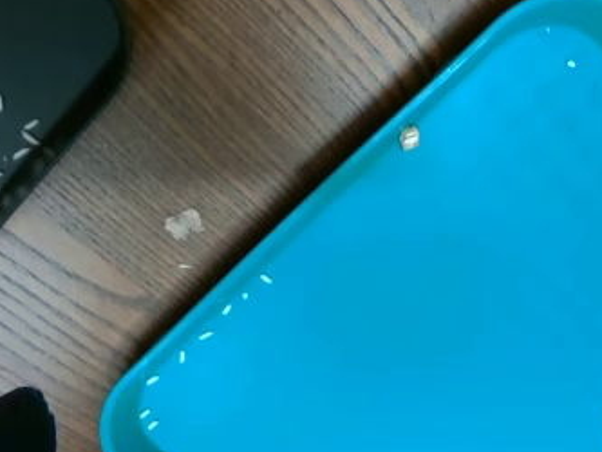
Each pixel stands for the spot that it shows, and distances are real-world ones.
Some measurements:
dist pixel 568,310 to pixel 232,324:
17 centimetres
dist pixel 559,125 to pixel 176,367:
20 centimetres
dist pixel 127,277 to pixel 232,98:
9 centimetres
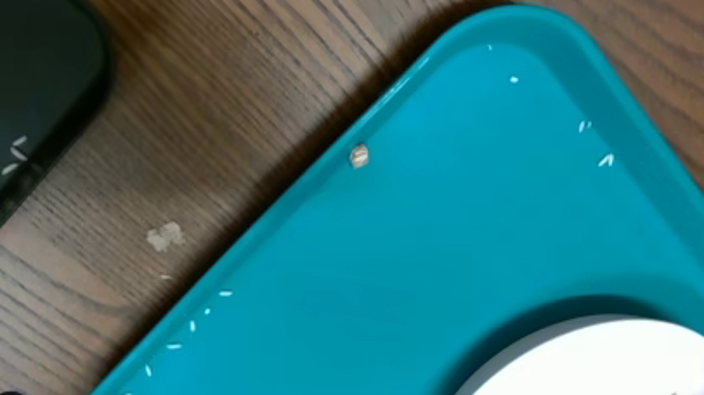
dist pixel 328,49 to pixel 538,394:
22 centimetres
dist pixel 470,132 to pixel 198,32:
12 centimetres
dist pixel 633,257 to pixel 243,4:
23 centimetres
